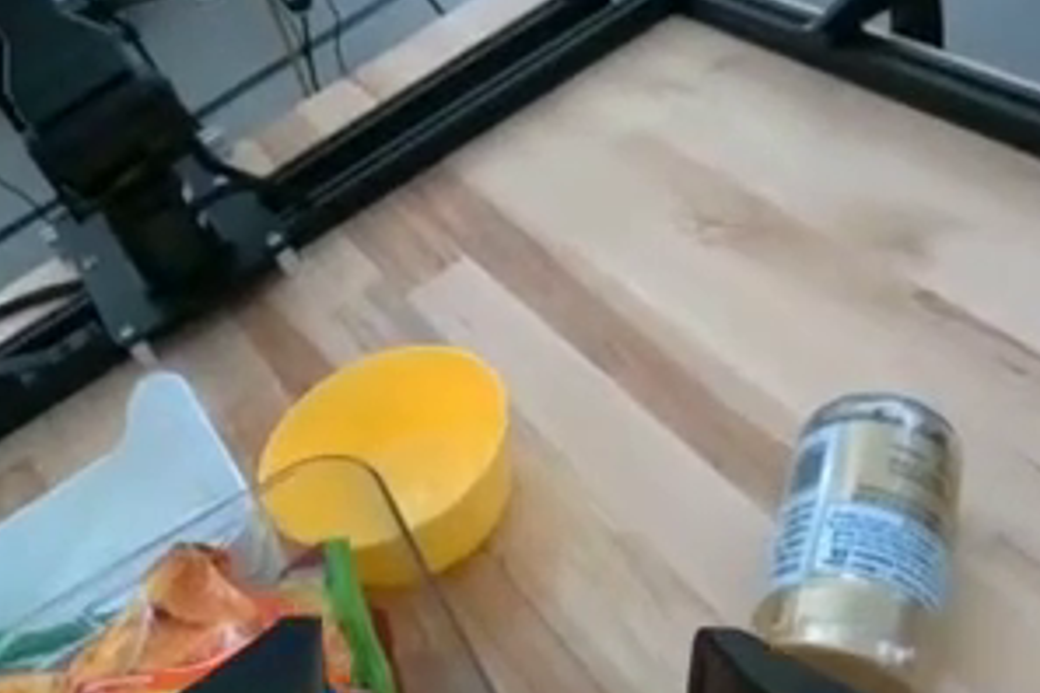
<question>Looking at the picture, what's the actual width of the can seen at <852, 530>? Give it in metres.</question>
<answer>Looks like 0.055 m.</answer>
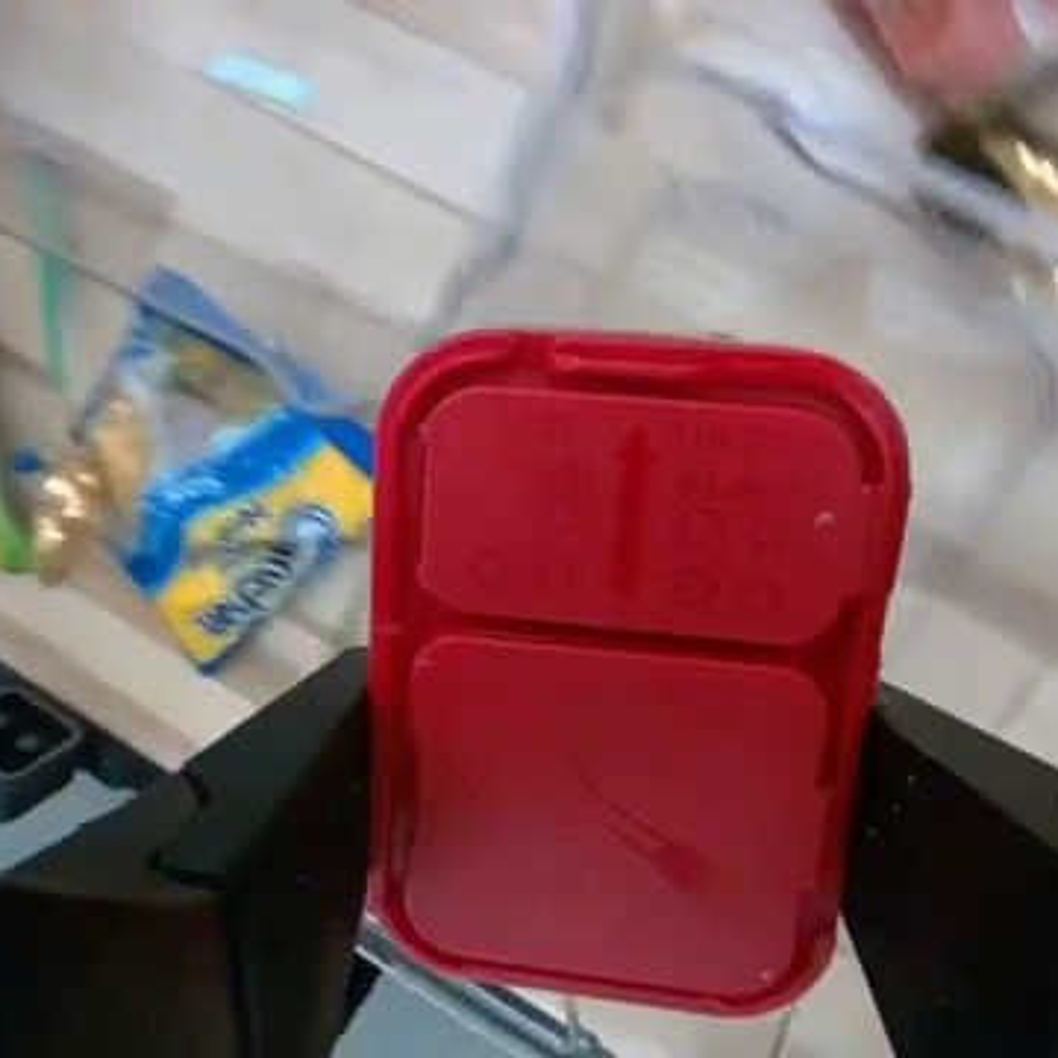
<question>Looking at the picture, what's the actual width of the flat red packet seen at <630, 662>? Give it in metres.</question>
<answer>Looks like 0.047 m.</answer>
